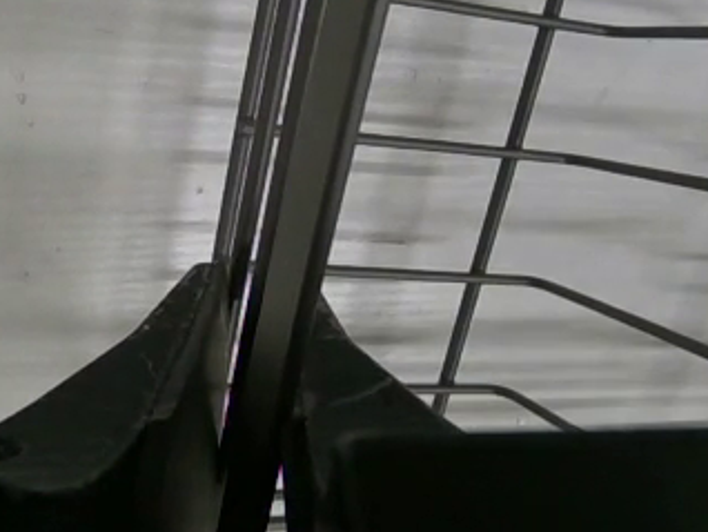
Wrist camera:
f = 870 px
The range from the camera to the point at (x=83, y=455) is 7 centimeters.
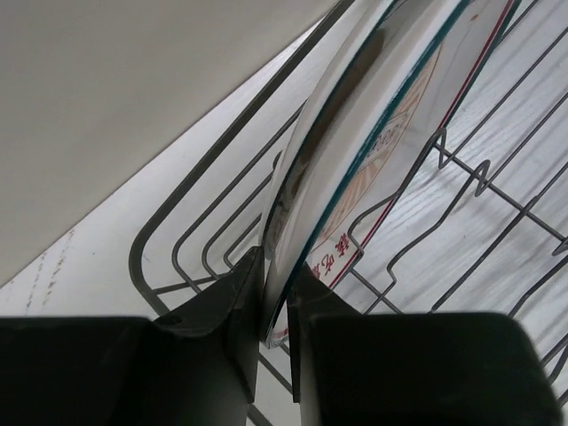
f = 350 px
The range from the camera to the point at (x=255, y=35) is 27 centimeters.
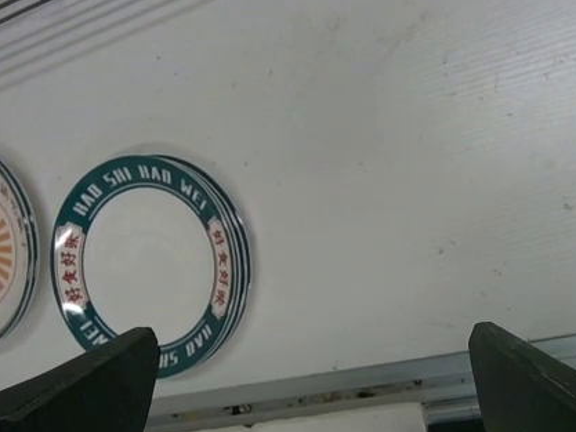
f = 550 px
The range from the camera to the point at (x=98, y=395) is 11 centimeters.
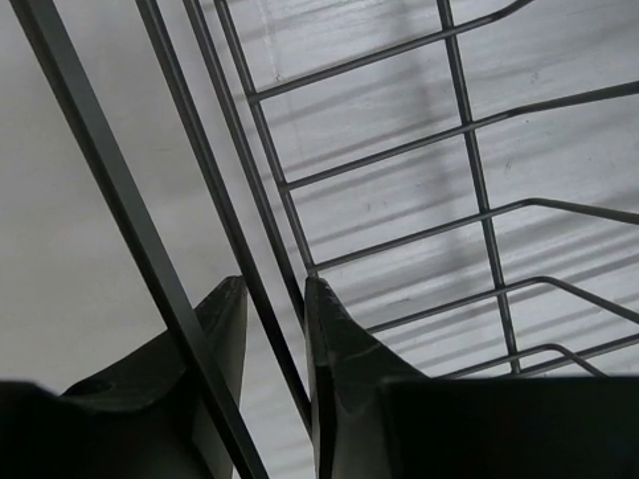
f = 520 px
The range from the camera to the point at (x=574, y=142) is 20 centimeters.
